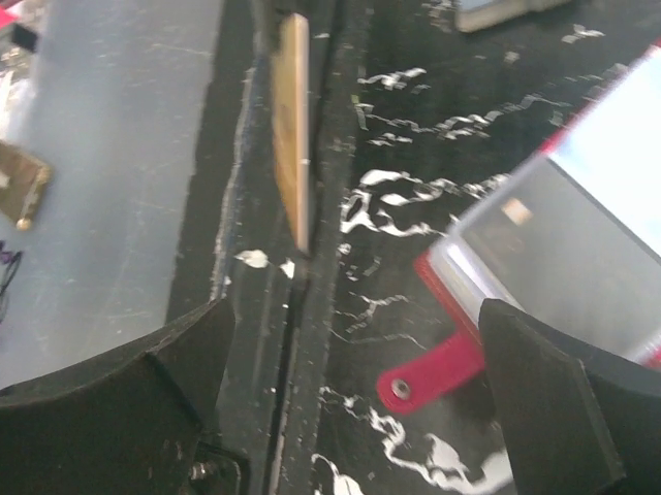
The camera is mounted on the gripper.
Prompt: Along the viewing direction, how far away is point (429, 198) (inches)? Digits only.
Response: 9.8

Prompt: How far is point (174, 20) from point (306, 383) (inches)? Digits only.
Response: 14.6

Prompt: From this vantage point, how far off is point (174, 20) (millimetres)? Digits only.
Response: 440

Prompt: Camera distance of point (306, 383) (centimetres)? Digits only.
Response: 27.4

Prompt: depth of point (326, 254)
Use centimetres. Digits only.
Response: 28.5

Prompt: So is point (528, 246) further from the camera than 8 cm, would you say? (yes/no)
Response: yes

